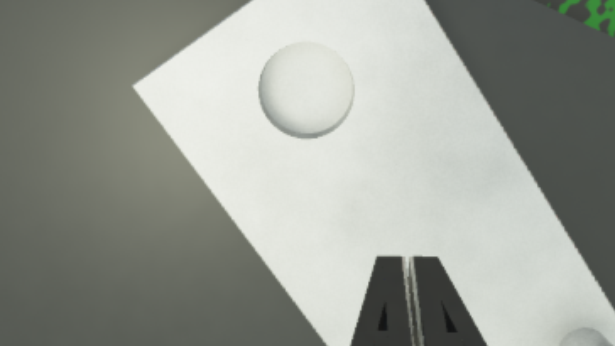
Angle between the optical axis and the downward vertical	12 deg
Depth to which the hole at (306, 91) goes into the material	1.2 cm
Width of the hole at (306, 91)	3.0 cm
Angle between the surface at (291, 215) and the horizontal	0 deg
